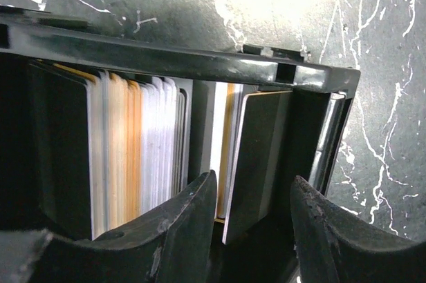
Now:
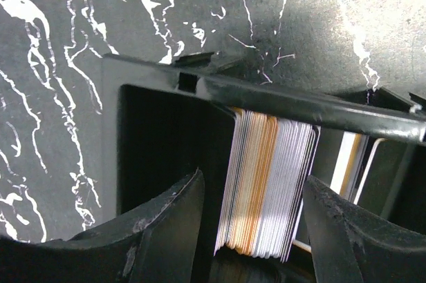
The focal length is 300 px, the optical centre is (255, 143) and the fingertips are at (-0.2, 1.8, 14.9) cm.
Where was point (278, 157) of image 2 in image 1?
[147, 129]
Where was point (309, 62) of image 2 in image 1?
[173, 26]
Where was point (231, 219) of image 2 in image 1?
[106, 203]
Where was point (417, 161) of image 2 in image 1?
[291, 116]
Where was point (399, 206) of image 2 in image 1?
[282, 162]
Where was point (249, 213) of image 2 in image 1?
[128, 193]
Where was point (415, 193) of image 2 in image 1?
[293, 147]
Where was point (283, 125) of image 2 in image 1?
[147, 91]
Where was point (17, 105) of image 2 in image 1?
out of view
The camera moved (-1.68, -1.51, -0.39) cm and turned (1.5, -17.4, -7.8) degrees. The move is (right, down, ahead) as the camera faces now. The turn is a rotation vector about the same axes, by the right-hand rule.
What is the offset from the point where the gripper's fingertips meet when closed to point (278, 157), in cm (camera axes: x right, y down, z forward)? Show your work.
Same point in image 1: (147, 129)
Lens distortion: small
Corrected for the turn = (147, 129) rotated by (-1.5, 17.4, 7.8) degrees = (244, 130)
Disparity in x = 244 - 278 = -34 px
Pixels from centre = 244 - 255 = -11 px
Depth = (focal length * move right - pixels from centre * move ahead) / disparity = (300 * (-1.68) - (-11) * (-0.39)) / (-34) = (-504 - 4.29) / (-34) = -508.29 / (-34) = 14.9 cm
Right of the camera = (x - centre x) * depth / focal length = (278 - 255) * 14.9 / 300 = 1.1 cm
Down from the camera = (y - centre y) * depth / focal length = (157 - 143) * 14.9 / 300 = 0.7 cm
From the fingertips = (right, down, depth) - fingertips = (1.1, 0.7, 14.9) - (-0.2, 1.8, 14.9) = (1.3, -1.1, 0.0) cm
Between the fingers? maybe
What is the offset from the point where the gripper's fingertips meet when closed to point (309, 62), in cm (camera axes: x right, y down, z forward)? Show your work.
Same point in image 1: (173, 26)
Lens distortion: small
Corrected for the turn = (173, 26) rotated by (-1.5, 17.4, 7.8) degrees = (281, 34)
Disparity in x = 281 - 309 = -28 px
Pixels from centre = 281 - 255 = 26 px
Depth = (focal length * move right - pixels from centre * move ahead) / disparity = (300 * (-1.68) - 26 * (-0.39)) / (-28) = (-504 - (-10.14)) / (-28) = -493.86 / (-28) = 17.6 cm
Right of the camera = (x - centre x) * depth / focal length = (309 - 255) * 17.6 / 300 = 3.2 cm
Down from the camera = (y - centre y) * depth / focal length = (62 - 143) * 17.6 / 300 = -4.8 cm
From the fingertips = (right, down, depth) - fingertips = (3.2, -4.8, 17.6) - (-0.2, 1.8, 14.9) = (3.4, -6.6, 2.7) cm
Between the fingers? no
